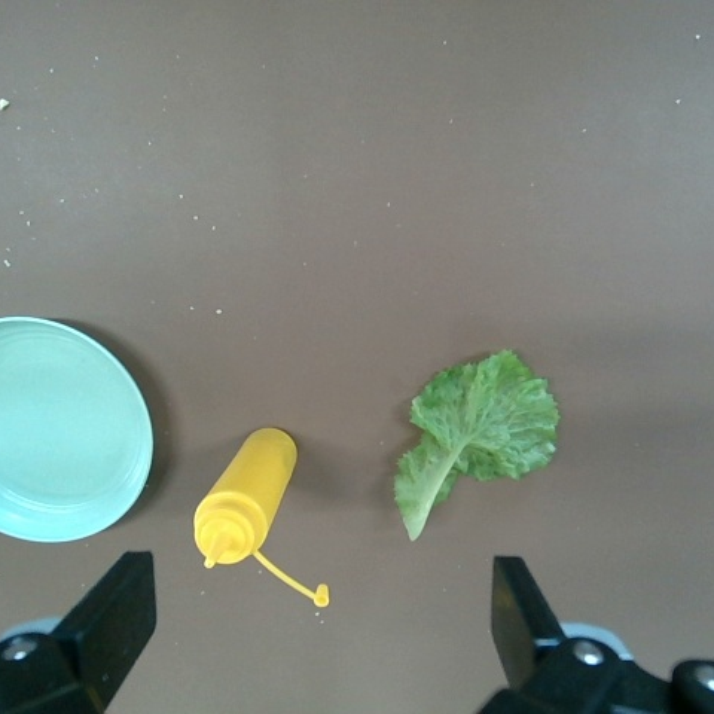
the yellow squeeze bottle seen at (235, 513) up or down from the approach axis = down
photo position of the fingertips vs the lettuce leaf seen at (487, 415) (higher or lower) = lower
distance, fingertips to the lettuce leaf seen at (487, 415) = 33 cm
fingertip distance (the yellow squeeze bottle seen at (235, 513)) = 20 cm
